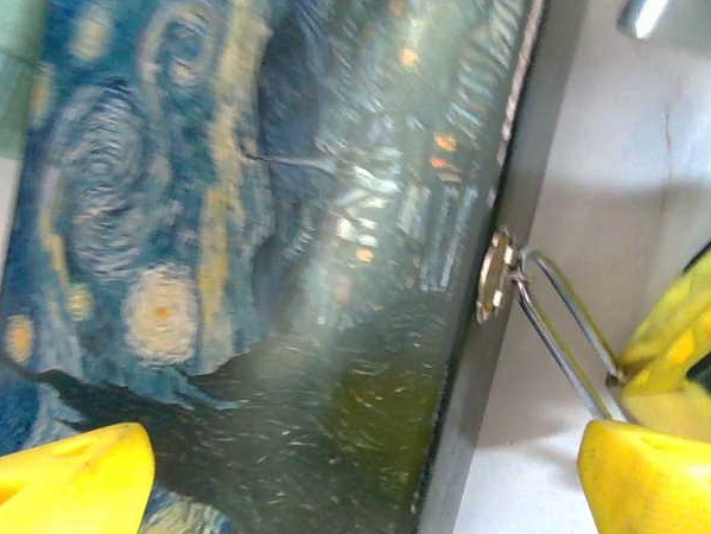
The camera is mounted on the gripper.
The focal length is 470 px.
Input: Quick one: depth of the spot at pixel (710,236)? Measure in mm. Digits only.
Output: 153
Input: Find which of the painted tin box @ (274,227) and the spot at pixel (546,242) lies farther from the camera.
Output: spot at pixel (546,242)
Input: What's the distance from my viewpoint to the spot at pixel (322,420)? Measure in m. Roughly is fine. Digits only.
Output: 0.12
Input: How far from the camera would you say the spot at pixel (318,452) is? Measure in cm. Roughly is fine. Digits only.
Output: 12
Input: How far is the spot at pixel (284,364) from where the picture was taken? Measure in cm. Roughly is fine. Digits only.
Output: 12
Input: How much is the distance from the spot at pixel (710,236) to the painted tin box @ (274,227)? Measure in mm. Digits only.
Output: 143
